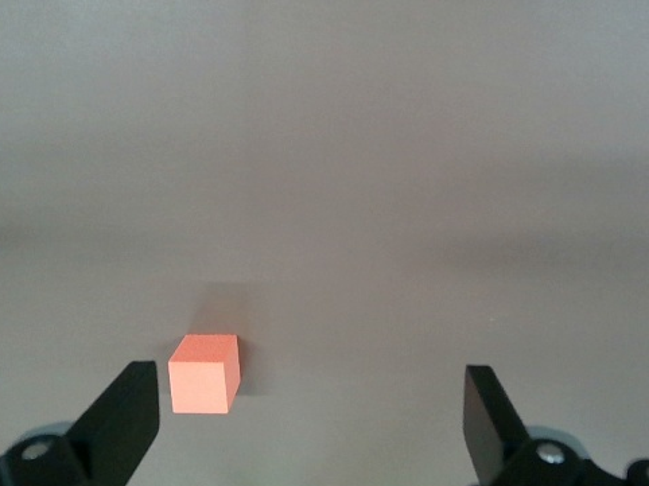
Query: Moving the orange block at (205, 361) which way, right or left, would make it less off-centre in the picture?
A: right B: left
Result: A: right
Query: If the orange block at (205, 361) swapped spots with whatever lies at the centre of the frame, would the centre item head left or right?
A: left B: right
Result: A: left
